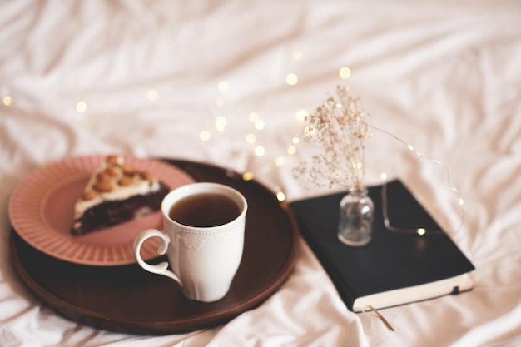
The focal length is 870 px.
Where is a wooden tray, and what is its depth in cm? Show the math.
Position in the image: (157, 292)
Edges: (45, 302), (297, 242)
Size in pixels = sqrt((297 - 45)^2 + (302 - 242)^2) = 259 px
Physical size ≈ 25.7 cm
Distance = focal length * physical size / size in pixels = 870 * 25.7 / 259 = 86.3 cm
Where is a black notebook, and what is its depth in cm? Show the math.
Position in the image: (384, 252)
Edges: (298, 222), (471, 280)
Size in pixels = sqrt((471 - 298)^2 + (280 - 222)^2) = 182 px
Physical size ≈ 19.2 cm
Distance = focal length * physical size / size in pixels = 870 * 19.2 / 182 = 91.8 cm
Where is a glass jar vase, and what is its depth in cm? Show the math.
Position in the image: (356, 218)
Edges: (354, 245), (358, 189)
Size in pixels = sqrt((358 - 354)^2 + (245 - 189)^2) = 56 px
Physical size ≈ 6.1 cm
Distance = focal length * physical size / size in pixels = 870 * 6.1 / 56 = 94.8 cm
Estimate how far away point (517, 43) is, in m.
1.235
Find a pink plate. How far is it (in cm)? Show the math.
Position in the image: (57, 205)
Edges: (9, 214), (192, 180)
Size in pixels = sqrt((192 - 9)^2 + (214 - 180)^2) = 186 px
Physical size ≈ 20.1 cm
Distance = focal length * physical size / size in pixels = 870 * 20.1 / 186 = 94.0 cm
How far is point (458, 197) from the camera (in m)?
1.053
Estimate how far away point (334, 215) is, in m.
0.979
